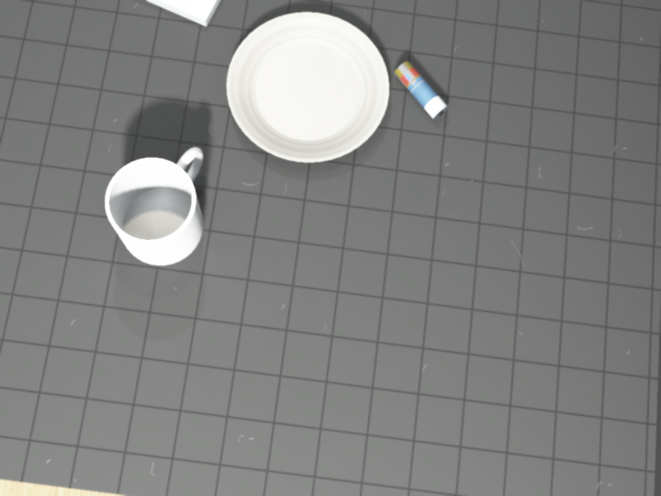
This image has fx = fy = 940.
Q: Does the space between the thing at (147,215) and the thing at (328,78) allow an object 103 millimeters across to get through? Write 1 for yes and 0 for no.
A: 0
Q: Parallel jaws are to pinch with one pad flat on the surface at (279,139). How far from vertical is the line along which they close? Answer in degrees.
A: 26°
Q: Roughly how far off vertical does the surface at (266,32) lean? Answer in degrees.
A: 62°
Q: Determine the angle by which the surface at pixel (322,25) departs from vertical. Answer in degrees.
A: 62°
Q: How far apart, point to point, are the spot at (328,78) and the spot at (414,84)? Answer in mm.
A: 98 millimeters
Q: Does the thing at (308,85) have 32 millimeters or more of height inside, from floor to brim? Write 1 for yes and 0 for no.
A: 0
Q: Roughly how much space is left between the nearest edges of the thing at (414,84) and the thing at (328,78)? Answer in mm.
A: 12 millimeters
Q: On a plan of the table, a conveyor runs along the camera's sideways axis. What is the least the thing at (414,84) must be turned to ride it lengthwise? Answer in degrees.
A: 52°
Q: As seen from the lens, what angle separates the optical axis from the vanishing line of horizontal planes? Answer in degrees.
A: 75°
